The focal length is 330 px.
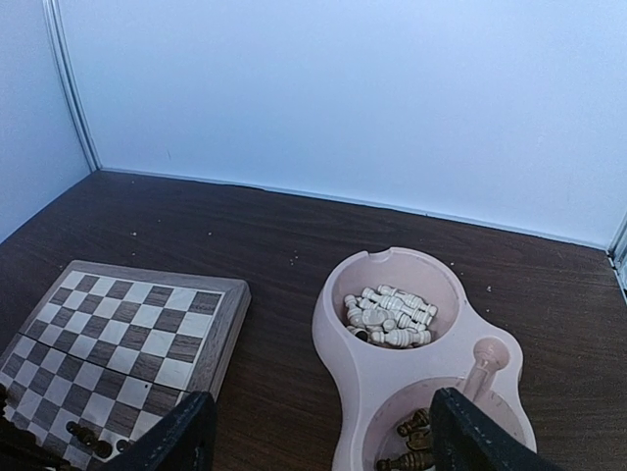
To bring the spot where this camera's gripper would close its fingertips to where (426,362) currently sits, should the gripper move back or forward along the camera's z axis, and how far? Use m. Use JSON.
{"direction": "forward", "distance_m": 0.148}

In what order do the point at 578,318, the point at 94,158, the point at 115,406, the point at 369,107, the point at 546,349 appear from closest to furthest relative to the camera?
1. the point at 115,406
2. the point at 546,349
3. the point at 578,318
4. the point at 369,107
5. the point at 94,158

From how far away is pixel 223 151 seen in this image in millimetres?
595

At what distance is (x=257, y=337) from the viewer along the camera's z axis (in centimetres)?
33.0

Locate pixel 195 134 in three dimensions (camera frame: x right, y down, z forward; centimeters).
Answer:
(-23.8, -18.9, 59.5)

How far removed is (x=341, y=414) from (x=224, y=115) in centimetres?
50.2

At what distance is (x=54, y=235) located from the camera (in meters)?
0.50

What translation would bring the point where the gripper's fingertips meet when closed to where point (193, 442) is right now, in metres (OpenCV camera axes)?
(-0.037, 0.005, -0.015)

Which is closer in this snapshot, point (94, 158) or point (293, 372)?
point (293, 372)

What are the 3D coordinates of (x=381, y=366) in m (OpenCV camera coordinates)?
(0.049, 0.104, 0.243)

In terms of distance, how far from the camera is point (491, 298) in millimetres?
348

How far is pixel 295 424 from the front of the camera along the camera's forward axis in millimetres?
253

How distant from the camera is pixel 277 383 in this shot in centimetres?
28.6

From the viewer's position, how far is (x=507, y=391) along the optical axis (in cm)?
21.0

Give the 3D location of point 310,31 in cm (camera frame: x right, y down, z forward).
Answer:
(-1.2, -28.9, 42.0)

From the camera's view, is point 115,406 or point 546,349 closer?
point 115,406

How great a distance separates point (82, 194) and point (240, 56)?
47.6 centimetres

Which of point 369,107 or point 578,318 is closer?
point 578,318

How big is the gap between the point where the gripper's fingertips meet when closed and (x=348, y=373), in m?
0.18

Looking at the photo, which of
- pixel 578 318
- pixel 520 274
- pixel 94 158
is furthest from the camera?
pixel 94 158

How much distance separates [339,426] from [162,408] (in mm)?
154

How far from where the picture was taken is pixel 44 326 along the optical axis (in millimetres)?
300

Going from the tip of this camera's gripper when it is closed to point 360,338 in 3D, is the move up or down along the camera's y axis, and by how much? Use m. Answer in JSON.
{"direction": "down", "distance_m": 0.040}

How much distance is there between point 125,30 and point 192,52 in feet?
0.62

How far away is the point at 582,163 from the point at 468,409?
0.48m

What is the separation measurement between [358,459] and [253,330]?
7.34 inches

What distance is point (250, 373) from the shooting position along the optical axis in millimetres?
295
